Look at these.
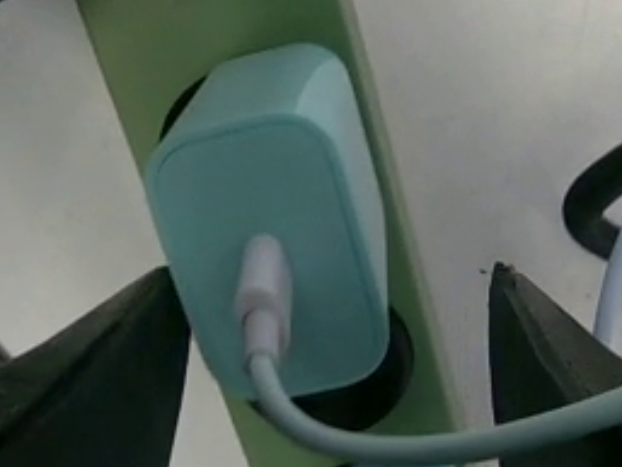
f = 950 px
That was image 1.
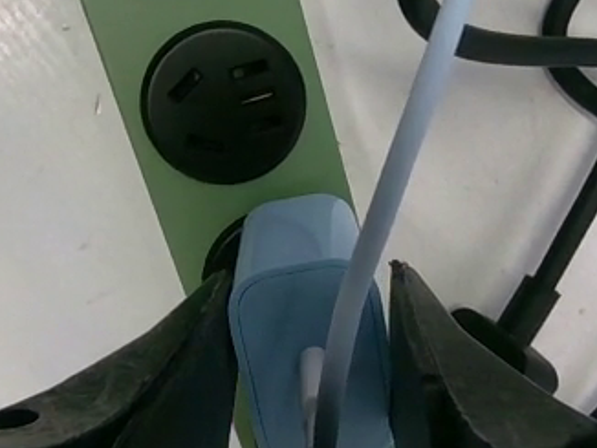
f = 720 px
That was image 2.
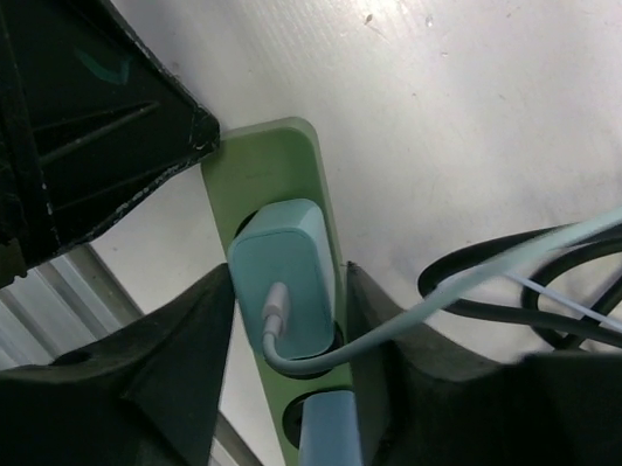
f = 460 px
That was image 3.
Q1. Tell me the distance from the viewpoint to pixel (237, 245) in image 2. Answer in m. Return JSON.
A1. {"estimate_m": 0.16}

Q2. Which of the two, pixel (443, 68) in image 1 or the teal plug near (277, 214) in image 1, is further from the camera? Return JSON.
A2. {"estimate": "pixel (443, 68) in image 1"}

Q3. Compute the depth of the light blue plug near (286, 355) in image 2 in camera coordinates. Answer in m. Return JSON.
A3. {"estimate_m": 0.13}

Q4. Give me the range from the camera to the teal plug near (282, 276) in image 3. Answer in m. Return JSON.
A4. {"estimate_m": 0.15}

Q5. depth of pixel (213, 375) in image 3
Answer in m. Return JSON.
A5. {"estimate_m": 0.11}

